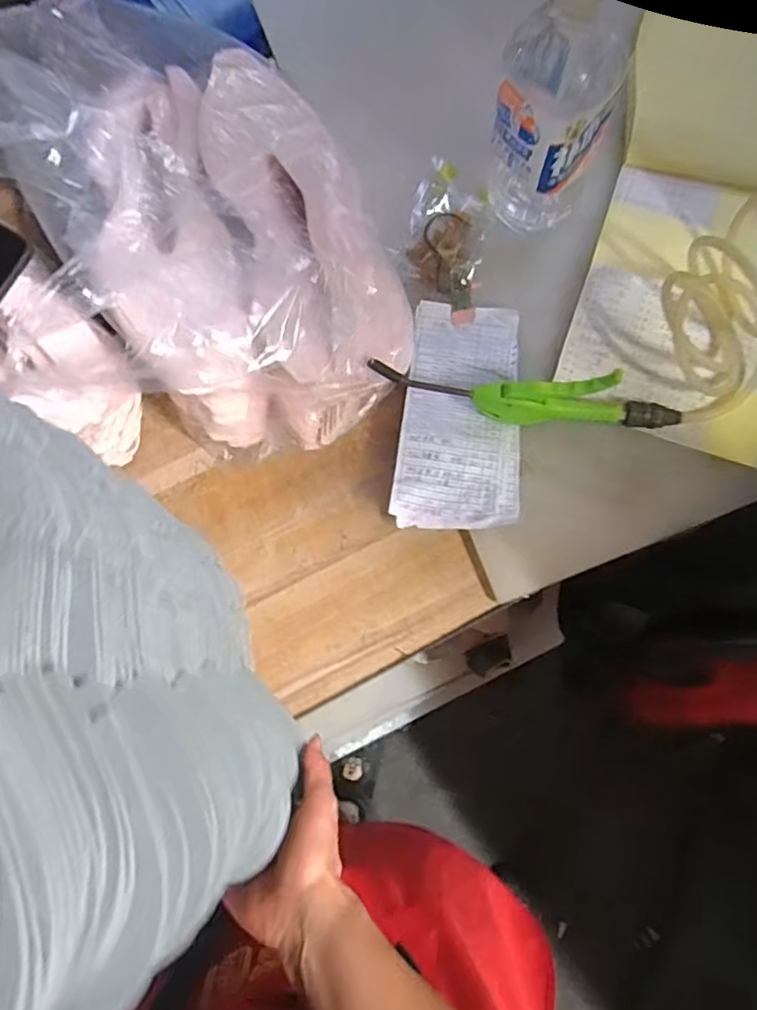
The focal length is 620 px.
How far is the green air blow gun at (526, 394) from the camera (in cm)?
51.1
